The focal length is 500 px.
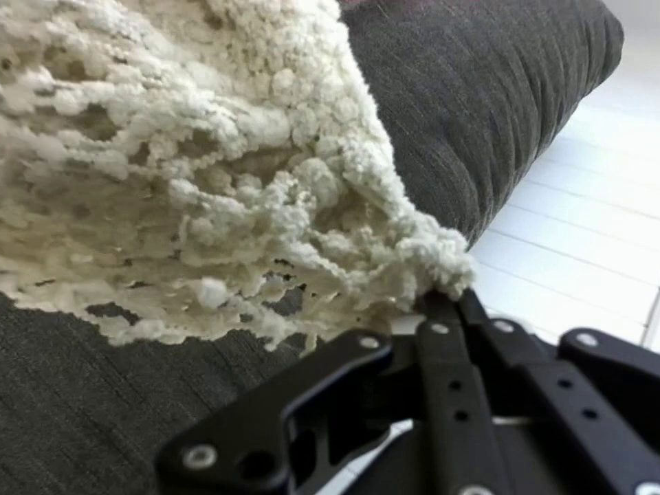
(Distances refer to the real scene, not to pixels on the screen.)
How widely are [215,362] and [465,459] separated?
0.373m

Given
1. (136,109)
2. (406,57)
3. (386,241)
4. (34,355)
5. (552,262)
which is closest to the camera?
(136,109)

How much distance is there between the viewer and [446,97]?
0.638m

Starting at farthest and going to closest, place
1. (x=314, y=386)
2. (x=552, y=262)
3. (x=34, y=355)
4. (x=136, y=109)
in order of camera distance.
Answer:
1. (x=552, y=262)
2. (x=34, y=355)
3. (x=136, y=109)
4. (x=314, y=386)

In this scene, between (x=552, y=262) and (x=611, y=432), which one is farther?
(x=552, y=262)

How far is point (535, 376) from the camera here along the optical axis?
98 millimetres

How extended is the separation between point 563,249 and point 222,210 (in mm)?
917

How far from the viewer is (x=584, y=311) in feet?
2.752

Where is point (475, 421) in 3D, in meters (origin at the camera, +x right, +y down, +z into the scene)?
(0.025, 0.030, 0.086)

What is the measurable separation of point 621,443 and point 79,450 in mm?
367

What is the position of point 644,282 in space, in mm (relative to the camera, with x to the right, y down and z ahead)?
(541, 60, 846)

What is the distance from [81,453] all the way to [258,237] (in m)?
0.294

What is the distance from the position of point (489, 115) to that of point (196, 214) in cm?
61.7

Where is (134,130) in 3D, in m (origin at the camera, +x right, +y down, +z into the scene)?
(-0.048, -0.029, 0.128)

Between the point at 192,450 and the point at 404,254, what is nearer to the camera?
the point at 192,450

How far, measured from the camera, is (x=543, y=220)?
979 millimetres

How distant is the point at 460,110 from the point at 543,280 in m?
0.408

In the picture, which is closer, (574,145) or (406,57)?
(406,57)

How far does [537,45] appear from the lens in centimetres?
77.1

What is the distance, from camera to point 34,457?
1.108 ft

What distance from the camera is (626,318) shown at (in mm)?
810

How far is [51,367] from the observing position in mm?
356

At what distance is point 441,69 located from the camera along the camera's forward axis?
652mm
